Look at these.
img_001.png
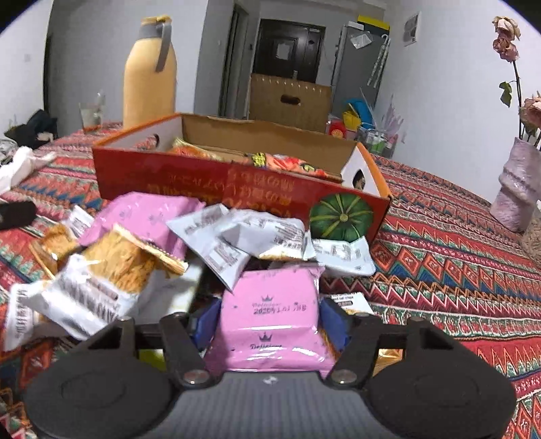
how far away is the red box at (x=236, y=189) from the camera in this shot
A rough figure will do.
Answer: About 0.22 meters
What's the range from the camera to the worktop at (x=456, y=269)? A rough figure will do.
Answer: About 0.25 meters
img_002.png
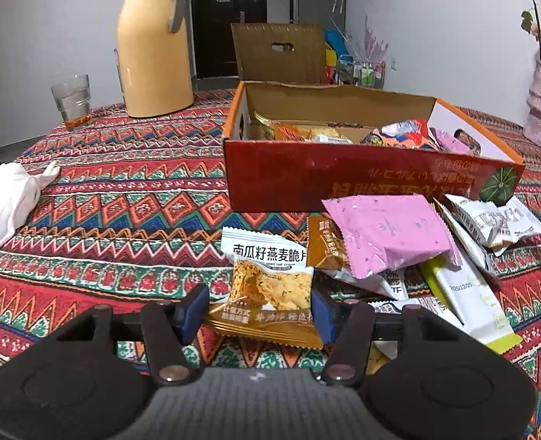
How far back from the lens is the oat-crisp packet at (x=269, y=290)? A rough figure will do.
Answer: About 0.15 meters
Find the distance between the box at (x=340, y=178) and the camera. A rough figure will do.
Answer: About 0.23 meters
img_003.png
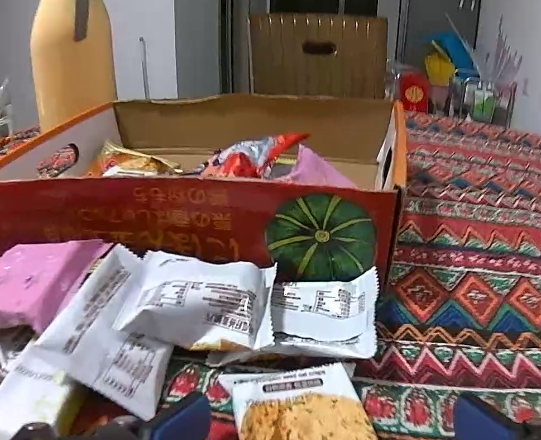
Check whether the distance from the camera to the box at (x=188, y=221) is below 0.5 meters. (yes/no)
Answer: Yes
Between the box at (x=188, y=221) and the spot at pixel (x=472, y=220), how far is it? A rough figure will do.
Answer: About 0.22 meters
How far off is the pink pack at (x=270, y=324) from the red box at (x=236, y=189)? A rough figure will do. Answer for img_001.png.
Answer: About 0.14 meters
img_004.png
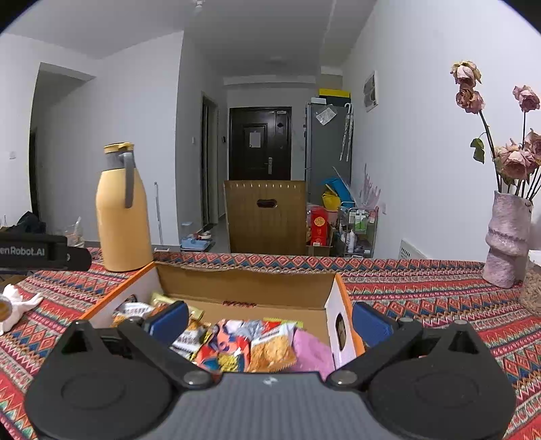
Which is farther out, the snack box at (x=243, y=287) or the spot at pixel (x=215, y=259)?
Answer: The spot at pixel (x=215, y=259)
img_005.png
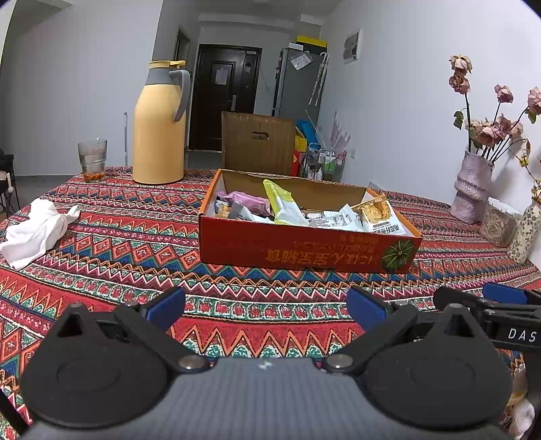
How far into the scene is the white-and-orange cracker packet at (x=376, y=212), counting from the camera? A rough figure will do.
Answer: About 0.36 meters
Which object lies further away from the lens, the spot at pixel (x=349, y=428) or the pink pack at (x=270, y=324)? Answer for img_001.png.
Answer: The pink pack at (x=270, y=324)
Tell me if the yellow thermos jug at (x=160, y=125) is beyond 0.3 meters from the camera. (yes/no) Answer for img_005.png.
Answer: Yes
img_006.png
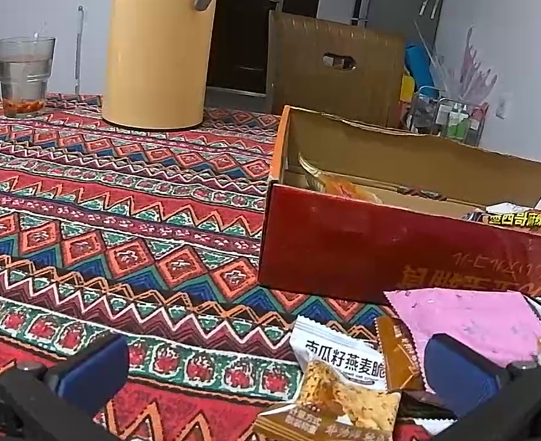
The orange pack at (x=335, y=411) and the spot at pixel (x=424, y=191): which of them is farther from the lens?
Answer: The spot at pixel (x=424, y=191)
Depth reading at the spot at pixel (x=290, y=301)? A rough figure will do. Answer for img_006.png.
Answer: About 0.28 meters
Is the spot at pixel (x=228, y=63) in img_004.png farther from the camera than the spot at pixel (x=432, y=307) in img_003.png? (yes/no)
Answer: Yes
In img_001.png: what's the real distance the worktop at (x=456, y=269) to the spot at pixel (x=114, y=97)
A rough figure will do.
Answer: About 3.54 meters
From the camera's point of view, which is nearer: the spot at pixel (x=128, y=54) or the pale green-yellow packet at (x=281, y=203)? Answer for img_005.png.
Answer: The pale green-yellow packet at (x=281, y=203)
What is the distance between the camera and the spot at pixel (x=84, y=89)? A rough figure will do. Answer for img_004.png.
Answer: About 2.20 meters
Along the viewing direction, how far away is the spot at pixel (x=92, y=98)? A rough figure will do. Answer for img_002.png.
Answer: About 2.25 meters
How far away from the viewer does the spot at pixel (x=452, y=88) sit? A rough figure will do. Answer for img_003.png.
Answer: About 1.90 meters
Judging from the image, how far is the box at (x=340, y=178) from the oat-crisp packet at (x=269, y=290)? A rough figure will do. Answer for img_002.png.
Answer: About 0.12 meters
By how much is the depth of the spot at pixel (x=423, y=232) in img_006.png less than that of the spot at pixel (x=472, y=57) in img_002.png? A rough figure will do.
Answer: 0.60 meters
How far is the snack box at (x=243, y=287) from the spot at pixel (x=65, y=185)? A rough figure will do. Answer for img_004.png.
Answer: About 3.74 meters
